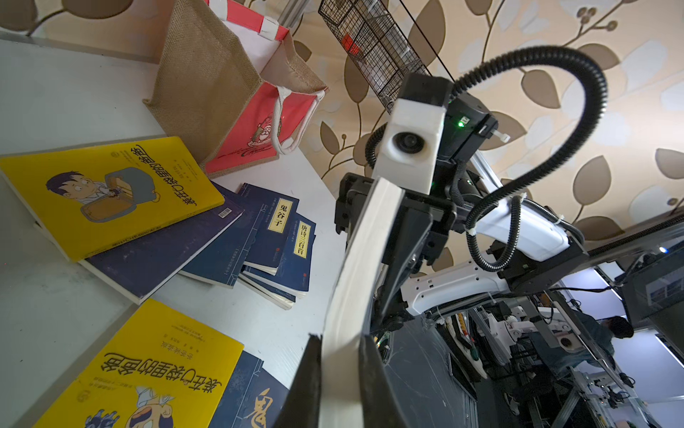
the yellow label at (279, 219) approach depth from the fingertips - 15.1 inches
the canvas bag at (236, 86) lateral offset from jaws - 6.9 inches left
the yellow label at (279, 219) left or right of hand - left
Cam-frame fingertip up/down to face the canvas bag at (236, 86) - up
measured fingertip distance to the dark book at (264, 256) - 14.6 inches
